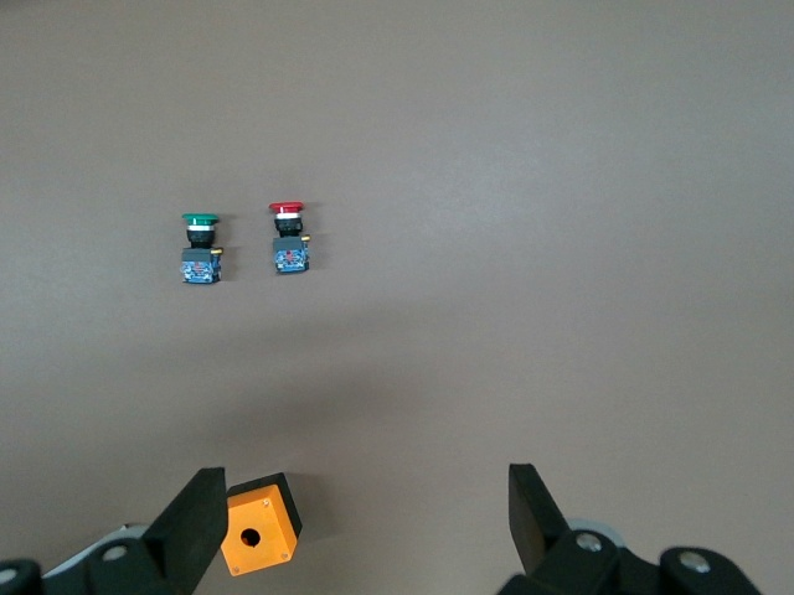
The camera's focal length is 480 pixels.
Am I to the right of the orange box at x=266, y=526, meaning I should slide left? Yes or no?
Yes.
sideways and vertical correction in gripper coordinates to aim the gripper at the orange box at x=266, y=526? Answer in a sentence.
The sideways and vertical offset from the gripper's axis to the orange box at x=266, y=526 is 13.4 cm to the left and 23.3 cm down.
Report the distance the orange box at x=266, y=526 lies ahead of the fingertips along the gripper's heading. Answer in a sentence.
Moving straight along its axis, the tool tip reaches the level of the orange box at x=266, y=526 after 34.2 cm.
